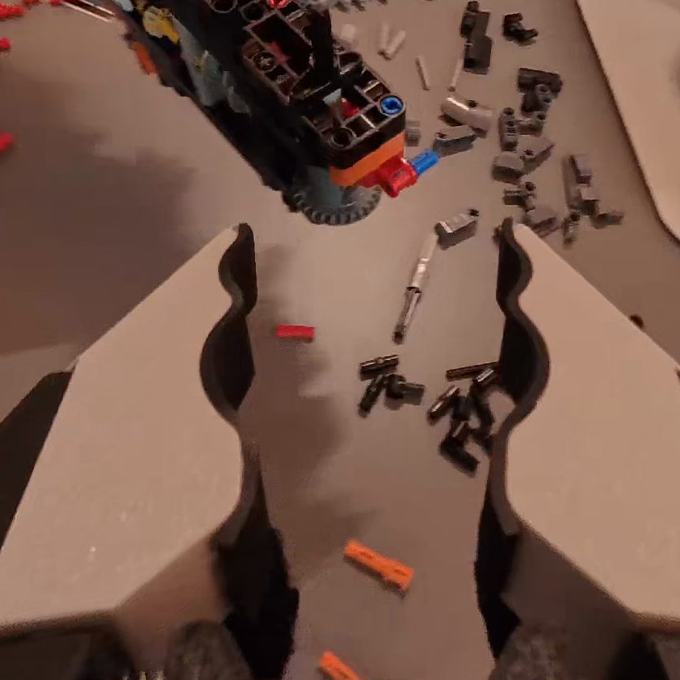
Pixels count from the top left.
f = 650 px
estimated depth of the surface at (x=530, y=350) (centimeters) ... 10
foreground pick, the surface at (x=192, y=452) vs the surface at (x=325, y=455) ... surface at (x=192, y=452)
larger camera distance the surface at (x=494, y=598) or the surface at (x=81, y=456) ... surface at (x=494, y=598)
Distance (the surface at (x=325, y=455), the surface at (x=192, y=452)) (centimeters) ... 17
Distance (the surface at (x=530, y=350), the surface at (x=494, y=598)) (centimeters) ... 16
